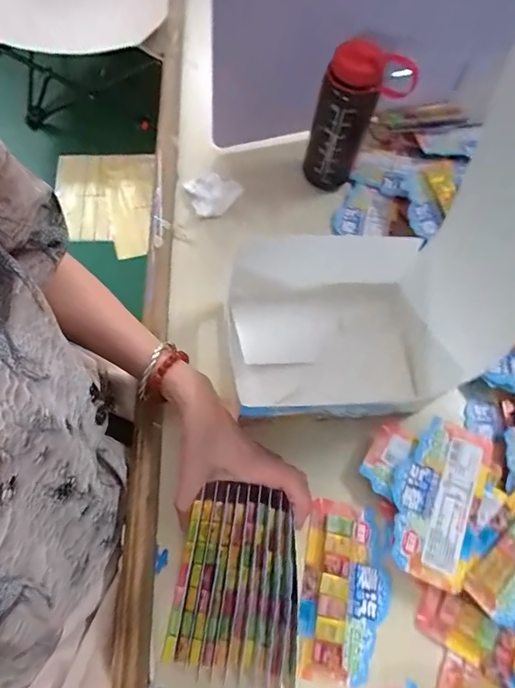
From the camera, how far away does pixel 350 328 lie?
51.4 cm

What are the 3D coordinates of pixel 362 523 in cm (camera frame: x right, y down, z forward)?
(10.2, 17.5, 41.4)

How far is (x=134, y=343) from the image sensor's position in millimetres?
396

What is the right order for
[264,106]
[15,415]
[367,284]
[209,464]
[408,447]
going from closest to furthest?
[15,415], [209,464], [408,447], [367,284], [264,106]

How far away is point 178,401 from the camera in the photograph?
38.4cm

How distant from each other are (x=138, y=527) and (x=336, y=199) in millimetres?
464

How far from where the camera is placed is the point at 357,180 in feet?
1.93

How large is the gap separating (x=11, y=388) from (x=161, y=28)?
4.234ft

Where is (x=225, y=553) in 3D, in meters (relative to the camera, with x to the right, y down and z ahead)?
(-0.027, 0.179, 0.363)

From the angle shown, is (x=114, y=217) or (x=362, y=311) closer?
(x=362, y=311)

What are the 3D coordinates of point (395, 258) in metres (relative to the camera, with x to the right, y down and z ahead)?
(0.150, -0.093, 0.462)

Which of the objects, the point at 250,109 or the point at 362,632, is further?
the point at 250,109

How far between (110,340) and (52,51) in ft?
5.00

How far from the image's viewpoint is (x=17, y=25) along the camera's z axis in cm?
144.3

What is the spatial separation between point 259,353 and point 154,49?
1135 mm

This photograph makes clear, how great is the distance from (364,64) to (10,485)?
49.5 centimetres

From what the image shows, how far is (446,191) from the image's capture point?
20.57 inches

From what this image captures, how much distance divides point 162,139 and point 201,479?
19.00 inches

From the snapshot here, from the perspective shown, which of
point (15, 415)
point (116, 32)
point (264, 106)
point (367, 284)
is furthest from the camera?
point (116, 32)

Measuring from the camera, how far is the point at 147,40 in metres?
1.23

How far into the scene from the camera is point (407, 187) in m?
0.56

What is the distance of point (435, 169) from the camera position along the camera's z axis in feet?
1.77

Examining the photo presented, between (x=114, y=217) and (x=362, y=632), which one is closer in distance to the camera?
(x=362, y=632)
